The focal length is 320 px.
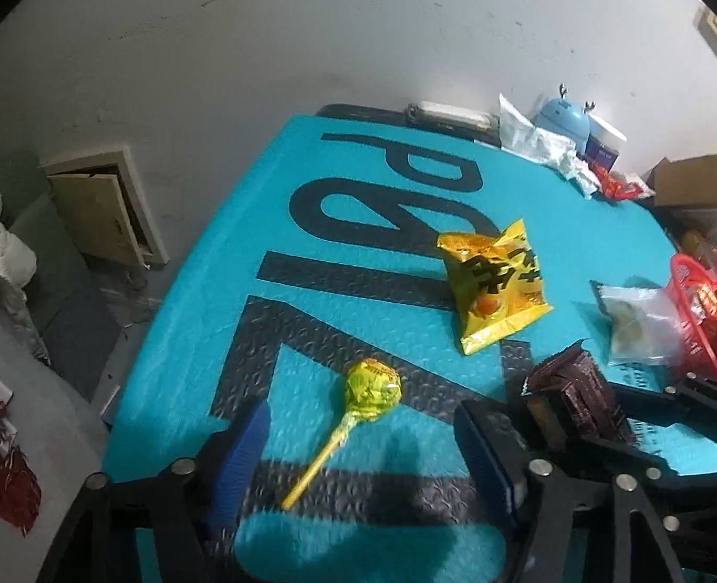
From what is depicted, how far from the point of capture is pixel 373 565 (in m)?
0.10

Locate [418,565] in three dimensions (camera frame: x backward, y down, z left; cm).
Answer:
(-10.0, 11.7, -2.6)

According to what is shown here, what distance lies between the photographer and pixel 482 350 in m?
0.18

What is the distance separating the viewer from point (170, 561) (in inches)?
1.44

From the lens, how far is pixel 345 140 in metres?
0.32

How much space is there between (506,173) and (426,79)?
8.07 inches

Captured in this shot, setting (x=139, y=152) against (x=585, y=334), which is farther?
(x=139, y=152)

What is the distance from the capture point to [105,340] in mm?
820

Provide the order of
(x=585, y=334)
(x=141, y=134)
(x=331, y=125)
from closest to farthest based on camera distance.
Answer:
1. (x=585, y=334)
2. (x=331, y=125)
3. (x=141, y=134)

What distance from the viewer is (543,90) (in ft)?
1.20

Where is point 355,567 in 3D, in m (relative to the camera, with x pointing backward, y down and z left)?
(-0.098, 0.114, 0.001)

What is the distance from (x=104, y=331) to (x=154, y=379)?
3.300ft

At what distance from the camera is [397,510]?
116mm

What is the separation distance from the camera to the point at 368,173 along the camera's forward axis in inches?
11.01

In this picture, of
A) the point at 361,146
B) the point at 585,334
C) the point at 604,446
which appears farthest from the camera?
the point at 361,146

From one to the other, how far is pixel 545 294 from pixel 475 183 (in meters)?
0.14

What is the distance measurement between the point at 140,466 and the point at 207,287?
0.11m

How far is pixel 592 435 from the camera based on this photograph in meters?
0.11

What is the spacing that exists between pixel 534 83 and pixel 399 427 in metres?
0.51

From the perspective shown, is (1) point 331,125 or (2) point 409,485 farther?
(1) point 331,125

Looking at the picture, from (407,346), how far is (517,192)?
23.7 cm

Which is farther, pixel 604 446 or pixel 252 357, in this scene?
pixel 252 357

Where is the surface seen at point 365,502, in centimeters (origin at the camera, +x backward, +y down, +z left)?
(-11.8, 9.0, -0.3)
